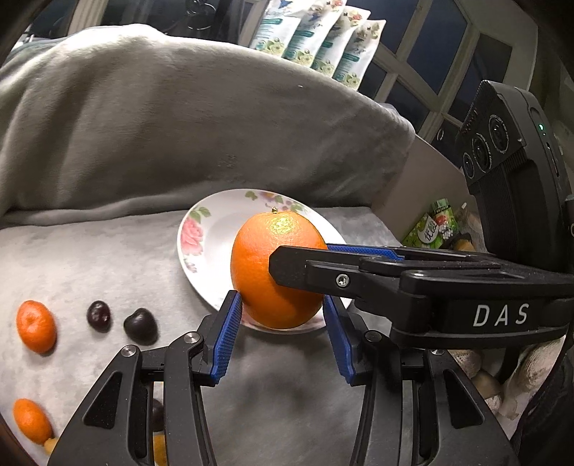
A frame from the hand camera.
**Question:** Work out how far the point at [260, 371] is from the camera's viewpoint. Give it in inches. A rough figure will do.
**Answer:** ~6 in

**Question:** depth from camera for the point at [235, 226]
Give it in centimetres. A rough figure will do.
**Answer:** ~24 cm

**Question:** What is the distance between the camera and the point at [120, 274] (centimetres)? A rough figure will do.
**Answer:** ~16 cm

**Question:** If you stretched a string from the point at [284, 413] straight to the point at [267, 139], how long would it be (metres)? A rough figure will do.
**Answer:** ~0.27 m

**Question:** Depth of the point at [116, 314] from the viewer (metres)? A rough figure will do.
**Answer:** ~0.13 m

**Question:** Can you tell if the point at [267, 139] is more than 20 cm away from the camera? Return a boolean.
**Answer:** true

